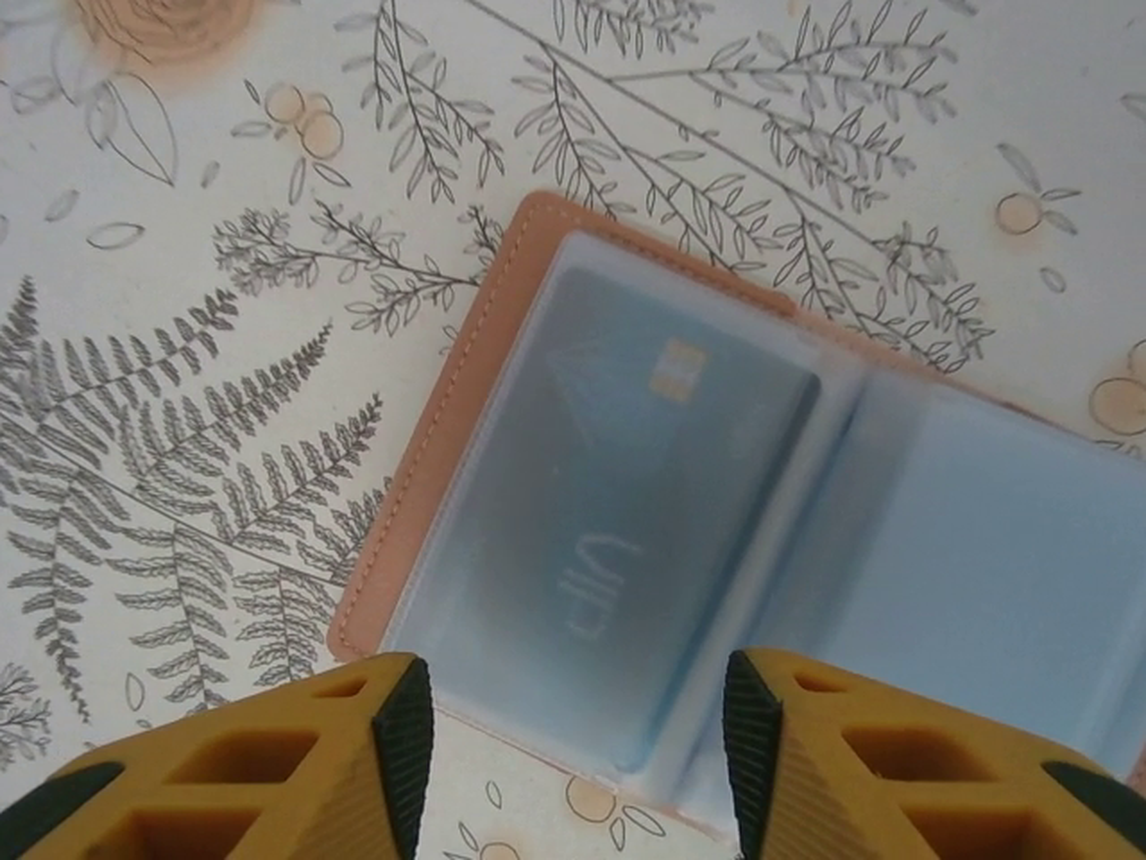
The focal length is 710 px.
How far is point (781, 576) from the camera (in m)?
0.13
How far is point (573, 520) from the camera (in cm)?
13.7
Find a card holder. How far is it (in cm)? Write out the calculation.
Pixel: (663, 470)
Opposite edges: (677, 811), (886, 349)
Span in the image = sqrt((886 - 677)^2 + (811 - 349)^2) = 507 px
True span ≈ 10.1 cm
Depth = focal length * true span / span in the image = 710 * 10.1 / 507 = 14.1 cm
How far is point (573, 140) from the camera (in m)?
0.14
